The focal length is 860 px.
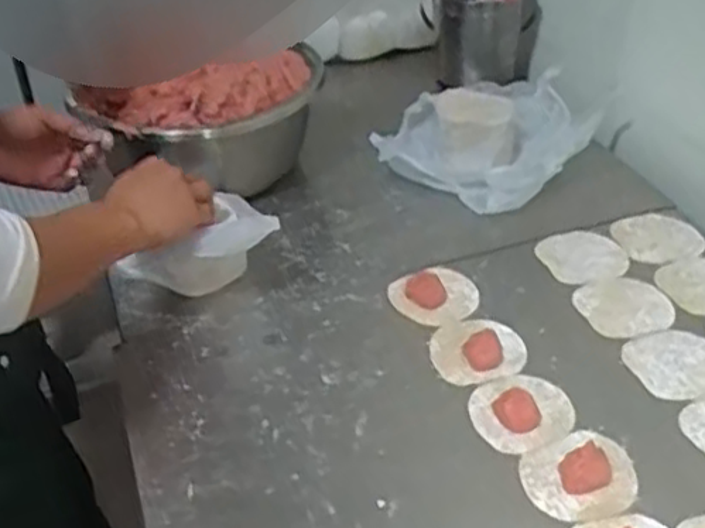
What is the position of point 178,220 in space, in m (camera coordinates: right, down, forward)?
(-0.153, -0.038, 0.751)

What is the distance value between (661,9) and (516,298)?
1.285 feet

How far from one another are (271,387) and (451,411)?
15.3cm

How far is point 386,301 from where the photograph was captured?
81.3cm

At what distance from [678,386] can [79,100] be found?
26.23 inches

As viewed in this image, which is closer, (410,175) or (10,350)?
(10,350)

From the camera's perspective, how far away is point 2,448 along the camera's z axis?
703 millimetres

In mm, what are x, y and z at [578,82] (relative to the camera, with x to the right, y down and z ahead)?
(270, -217, 1037)

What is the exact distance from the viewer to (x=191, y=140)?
0.89 m

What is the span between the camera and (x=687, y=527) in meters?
0.61

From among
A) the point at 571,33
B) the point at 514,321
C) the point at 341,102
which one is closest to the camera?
the point at 514,321

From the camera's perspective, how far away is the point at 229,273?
0.85 m

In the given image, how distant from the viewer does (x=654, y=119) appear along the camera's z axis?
3.265 ft

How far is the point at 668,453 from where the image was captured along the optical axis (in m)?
0.67

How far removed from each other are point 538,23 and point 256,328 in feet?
1.95

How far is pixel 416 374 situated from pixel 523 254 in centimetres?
20.4

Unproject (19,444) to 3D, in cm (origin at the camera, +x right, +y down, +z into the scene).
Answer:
(-28.6, 15.4, 72.7)

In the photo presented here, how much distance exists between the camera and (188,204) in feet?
2.47

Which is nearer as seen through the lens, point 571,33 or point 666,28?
point 666,28

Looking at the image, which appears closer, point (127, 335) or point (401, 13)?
point (127, 335)

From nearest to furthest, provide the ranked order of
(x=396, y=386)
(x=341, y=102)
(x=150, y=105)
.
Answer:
(x=396, y=386) → (x=150, y=105) → (x=341, y=102)

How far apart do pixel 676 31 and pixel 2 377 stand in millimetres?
780

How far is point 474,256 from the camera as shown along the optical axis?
0.87m
